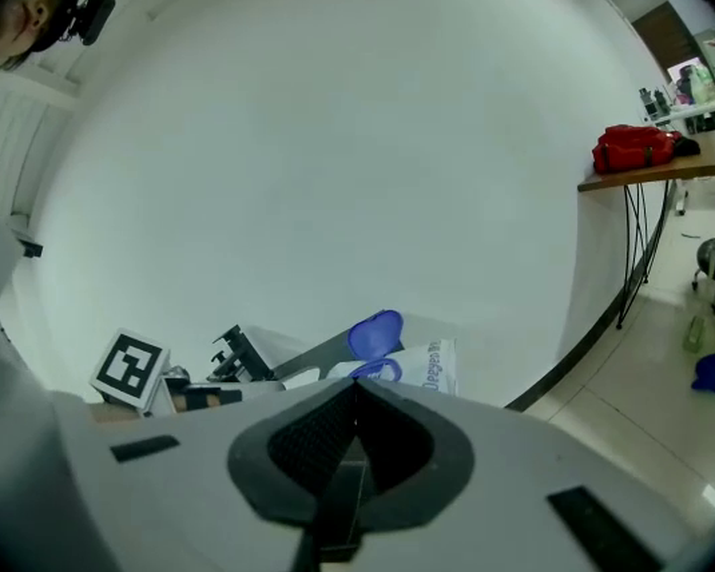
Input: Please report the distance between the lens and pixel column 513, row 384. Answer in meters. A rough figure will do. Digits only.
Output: 0.62
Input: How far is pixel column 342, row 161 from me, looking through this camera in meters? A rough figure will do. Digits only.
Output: 0.49
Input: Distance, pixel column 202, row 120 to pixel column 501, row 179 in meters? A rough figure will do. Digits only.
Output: 0.97
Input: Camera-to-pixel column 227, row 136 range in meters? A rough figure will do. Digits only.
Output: 0.46
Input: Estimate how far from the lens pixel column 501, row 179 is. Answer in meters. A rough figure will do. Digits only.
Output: 0.50
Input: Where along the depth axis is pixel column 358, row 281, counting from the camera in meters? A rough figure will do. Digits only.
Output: 0.54
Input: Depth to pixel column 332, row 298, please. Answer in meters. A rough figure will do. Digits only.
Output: 0.55
